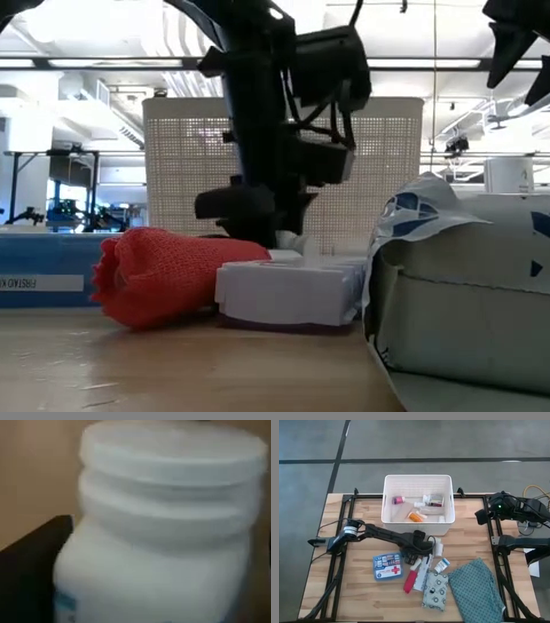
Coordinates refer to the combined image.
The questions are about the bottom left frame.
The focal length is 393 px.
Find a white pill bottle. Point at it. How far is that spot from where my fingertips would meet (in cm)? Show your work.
Where the fingertips would meet: pixel (172, 533), depth ≈ 11.0 cm
White pill bottle: pixel (163, 522), depth ≈ 7.0 cm
Forward = object depth - fingertip depth = 7.0 - 11.0 = -4.0 cm
Right of the fingertips ≈ -0.5 cm
Down from the fingertips ≈ -0.9 cm
Distance = √(forward² + right² + down²) = √((-4.0)² + (-0.5)² + (-0.9)²) = 4.1 cm
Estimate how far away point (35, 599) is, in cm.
7.6
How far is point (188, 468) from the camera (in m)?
0.069
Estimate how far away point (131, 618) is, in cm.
7.2
